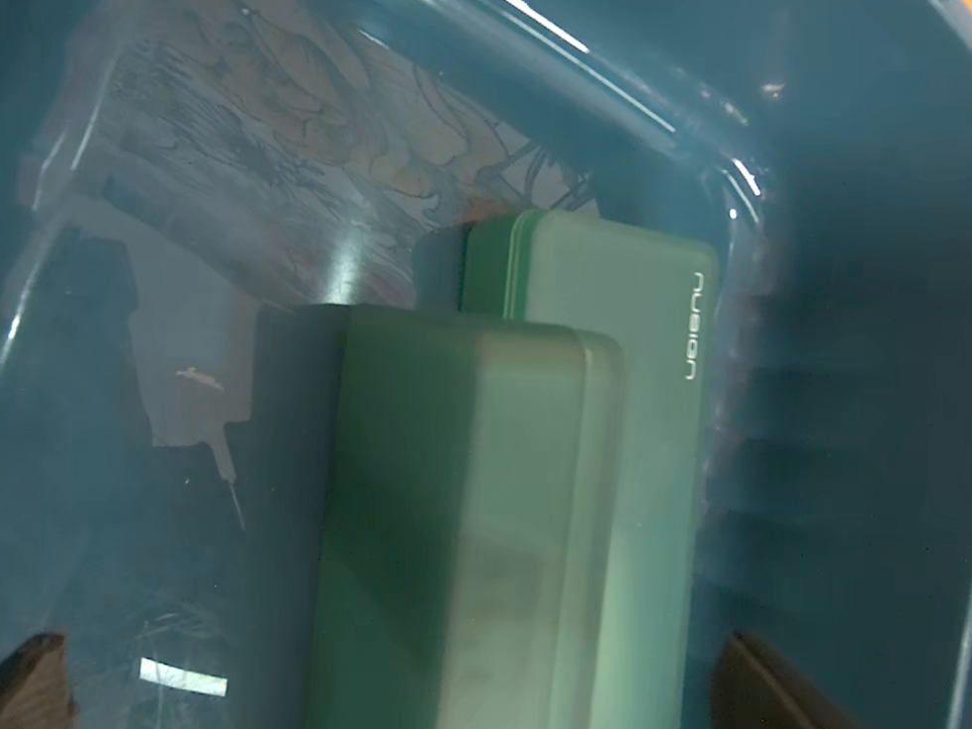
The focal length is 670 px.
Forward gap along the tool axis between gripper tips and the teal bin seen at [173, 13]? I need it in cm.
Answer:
8.8 centimeters.
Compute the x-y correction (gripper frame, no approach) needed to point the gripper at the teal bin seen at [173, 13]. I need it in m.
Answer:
Left 0.048 meters; up 0.075 meters.
